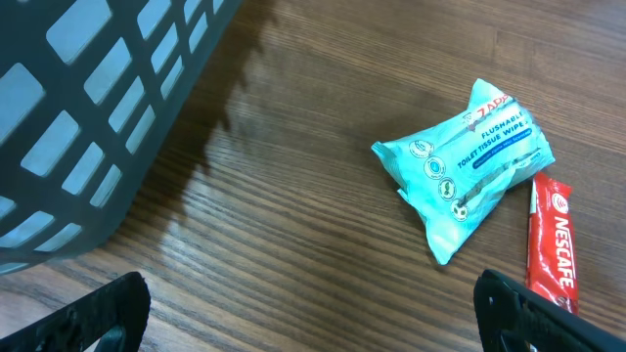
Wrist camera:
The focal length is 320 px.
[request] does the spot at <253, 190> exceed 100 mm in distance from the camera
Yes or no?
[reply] yes
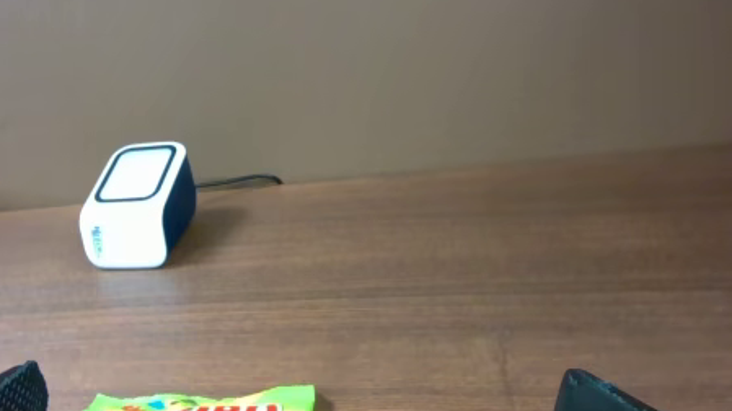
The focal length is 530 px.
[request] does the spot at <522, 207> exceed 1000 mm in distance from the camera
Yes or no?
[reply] no
